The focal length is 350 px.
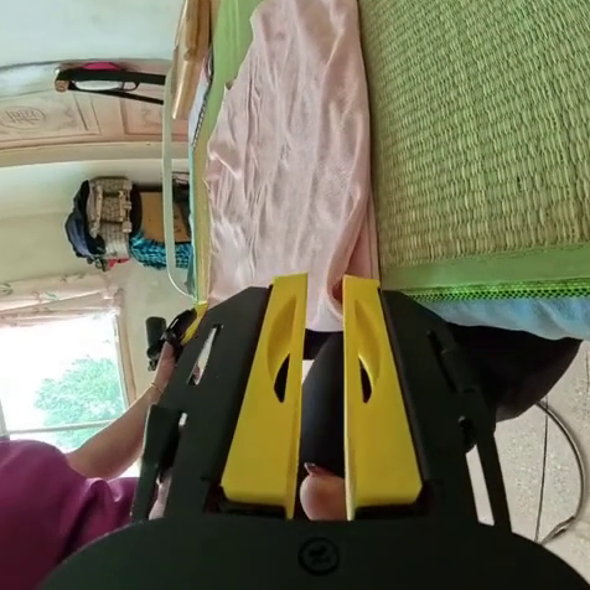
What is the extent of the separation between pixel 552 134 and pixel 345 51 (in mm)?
206

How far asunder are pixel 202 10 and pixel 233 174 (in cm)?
70.6

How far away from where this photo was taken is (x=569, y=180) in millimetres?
118

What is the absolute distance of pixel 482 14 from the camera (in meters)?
0.143

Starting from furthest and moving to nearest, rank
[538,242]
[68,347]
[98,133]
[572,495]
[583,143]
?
[68,347] → [98,133] → [572,495] → [538,242] → [583,143]

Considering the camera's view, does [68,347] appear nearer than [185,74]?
No

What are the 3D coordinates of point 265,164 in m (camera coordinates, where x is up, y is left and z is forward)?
(0.187, 0.044, 0.481)

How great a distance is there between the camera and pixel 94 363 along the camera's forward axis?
3.280 meters

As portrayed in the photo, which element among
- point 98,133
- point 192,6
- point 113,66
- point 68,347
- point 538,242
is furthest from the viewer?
point 68,347

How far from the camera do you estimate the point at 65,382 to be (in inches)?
125.27

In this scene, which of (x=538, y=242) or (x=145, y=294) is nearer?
(x=538, y=242)

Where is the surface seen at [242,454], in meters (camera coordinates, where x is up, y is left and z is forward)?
(-0.032, 0.011, 0.067)

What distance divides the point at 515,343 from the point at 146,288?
3473 millimetres

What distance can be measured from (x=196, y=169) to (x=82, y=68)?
2.830ft

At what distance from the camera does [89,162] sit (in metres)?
2.192

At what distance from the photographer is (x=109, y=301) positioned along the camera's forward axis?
10.387 ft

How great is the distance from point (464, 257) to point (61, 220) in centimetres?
374.3

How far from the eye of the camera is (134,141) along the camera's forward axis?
7.282 feet

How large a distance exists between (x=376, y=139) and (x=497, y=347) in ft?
0.660

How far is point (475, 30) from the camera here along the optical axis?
5.95 inches

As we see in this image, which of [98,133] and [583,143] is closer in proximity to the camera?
[583,143]

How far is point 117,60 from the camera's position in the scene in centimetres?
125.1

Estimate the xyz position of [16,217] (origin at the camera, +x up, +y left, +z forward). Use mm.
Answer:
(740, 2766, 2808)
